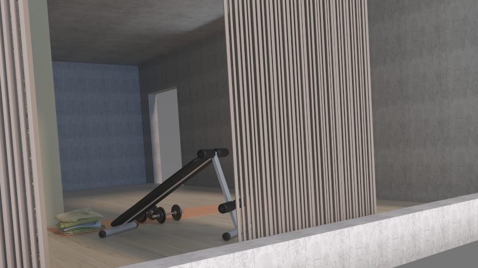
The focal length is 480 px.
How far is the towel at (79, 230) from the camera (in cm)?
475.9
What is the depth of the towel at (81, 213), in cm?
473.8
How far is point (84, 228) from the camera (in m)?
4.724
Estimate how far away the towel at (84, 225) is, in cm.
473.8
